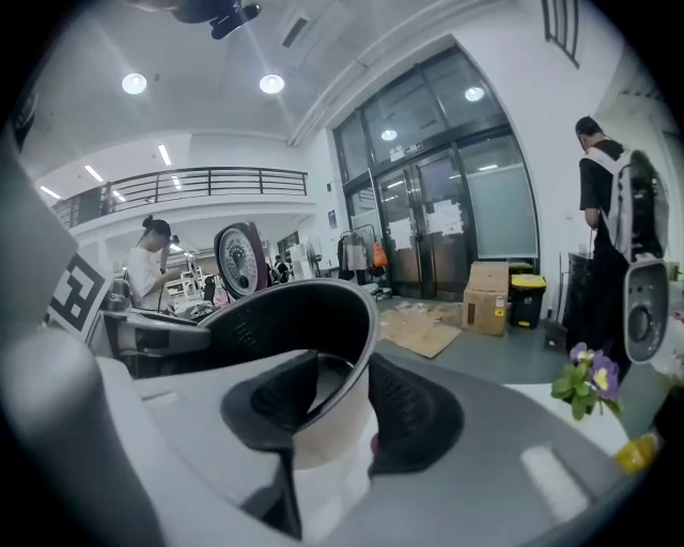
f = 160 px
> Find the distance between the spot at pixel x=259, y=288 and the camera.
Estimated at 0.46 m.
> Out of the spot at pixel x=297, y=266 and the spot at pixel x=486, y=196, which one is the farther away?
That's the spot at pixel x=297, y=266.
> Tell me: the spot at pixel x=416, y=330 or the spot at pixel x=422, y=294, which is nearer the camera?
Looks like the spot at pixel x=416, y=330.
